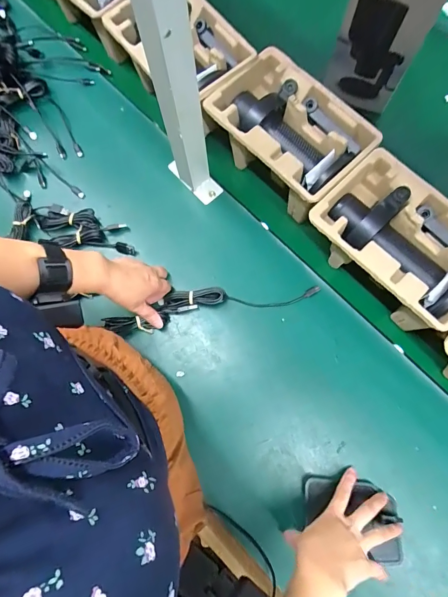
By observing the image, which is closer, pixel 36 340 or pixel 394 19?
pixel 36 340

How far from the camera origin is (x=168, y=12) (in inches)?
12.79

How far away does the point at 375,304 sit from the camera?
1.943ft

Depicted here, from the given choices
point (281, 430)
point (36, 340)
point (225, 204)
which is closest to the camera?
point (36, 340)

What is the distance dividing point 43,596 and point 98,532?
29 millimetres

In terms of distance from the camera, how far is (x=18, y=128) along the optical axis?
63.4 cm

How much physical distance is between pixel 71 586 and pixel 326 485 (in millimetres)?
421

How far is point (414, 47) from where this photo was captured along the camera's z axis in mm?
514

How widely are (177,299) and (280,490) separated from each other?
30.4 centimetres

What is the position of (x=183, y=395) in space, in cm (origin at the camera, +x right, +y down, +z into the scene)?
(-6.0, 14.3, 53.9)

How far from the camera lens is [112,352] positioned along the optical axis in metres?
0.378

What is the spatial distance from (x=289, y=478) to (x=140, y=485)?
37.0 cm

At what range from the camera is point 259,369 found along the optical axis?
21.51 inches

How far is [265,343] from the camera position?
552 mm

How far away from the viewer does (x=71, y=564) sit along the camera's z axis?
15.3 cm

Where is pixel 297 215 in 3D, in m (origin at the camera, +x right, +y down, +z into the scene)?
(0.117, -0.132, 0.582)

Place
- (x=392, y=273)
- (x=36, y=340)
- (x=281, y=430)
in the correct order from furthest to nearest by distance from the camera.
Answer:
(x=281, y=430), (x=392, y=273), (x=36, y=340)

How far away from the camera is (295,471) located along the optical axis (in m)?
0.507

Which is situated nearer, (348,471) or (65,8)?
(348,471)

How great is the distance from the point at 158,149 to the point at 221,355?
365mm

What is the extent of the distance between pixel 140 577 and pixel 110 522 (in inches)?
1.10

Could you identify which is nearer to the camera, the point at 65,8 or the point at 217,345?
the point at 217,345

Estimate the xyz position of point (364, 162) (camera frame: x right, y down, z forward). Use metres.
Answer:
(0.191, -0.185, 0.497)
